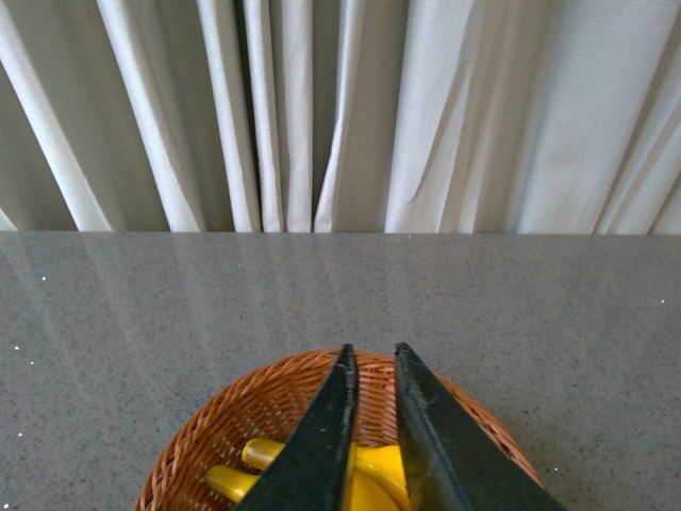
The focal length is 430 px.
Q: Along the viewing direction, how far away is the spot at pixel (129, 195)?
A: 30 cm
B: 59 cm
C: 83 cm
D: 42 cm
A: B: 59 cm
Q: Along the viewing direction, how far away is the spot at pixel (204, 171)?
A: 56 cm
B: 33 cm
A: A: 56 cm
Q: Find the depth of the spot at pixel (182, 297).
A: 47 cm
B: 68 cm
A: A: 47 cm
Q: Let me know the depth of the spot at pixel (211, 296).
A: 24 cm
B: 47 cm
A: B: 47 cm
